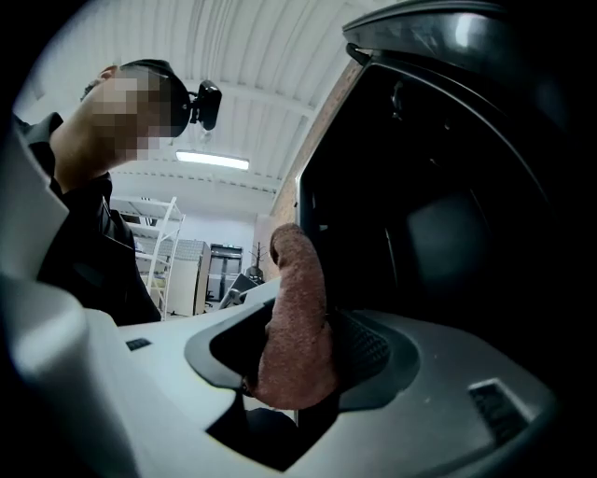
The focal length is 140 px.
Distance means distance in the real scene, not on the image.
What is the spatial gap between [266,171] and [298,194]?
2521 millimetres

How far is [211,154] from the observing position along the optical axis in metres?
1.68

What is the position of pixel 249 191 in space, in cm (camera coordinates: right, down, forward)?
(-109.9, -97.6, 291.5)

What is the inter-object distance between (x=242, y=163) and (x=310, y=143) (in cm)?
107.3

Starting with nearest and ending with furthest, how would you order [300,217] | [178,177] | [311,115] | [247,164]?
1. [300,217]
2. [311,115]
3. [247,164]
4. [178,177]

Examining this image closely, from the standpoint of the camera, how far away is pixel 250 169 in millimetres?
2475

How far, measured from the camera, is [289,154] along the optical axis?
7.231ft

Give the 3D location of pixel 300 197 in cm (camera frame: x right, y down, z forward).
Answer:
(0.3, -10.1, 35.6)

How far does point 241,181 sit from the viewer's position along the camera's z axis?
2.59m

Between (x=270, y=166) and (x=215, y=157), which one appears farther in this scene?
(x=270, y=166)

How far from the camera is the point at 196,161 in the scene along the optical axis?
1.71 m

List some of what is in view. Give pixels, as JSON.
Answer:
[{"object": "cloth", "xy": [298, 281]}]

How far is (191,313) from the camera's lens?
7.569 feet

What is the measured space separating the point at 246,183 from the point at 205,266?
224.0 centimetres

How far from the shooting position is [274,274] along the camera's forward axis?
6.629 ft

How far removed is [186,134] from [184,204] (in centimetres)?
176.3

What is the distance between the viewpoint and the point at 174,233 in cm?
205.1

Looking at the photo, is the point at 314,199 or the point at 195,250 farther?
the point at 195,250
